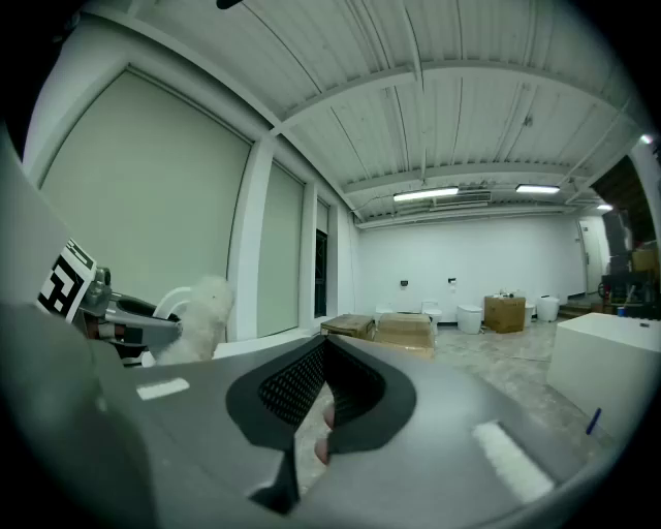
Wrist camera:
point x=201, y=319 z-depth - 0.14 m
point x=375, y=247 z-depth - 3.71 m
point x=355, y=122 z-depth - 1.45 m
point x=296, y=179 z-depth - 2.05 m
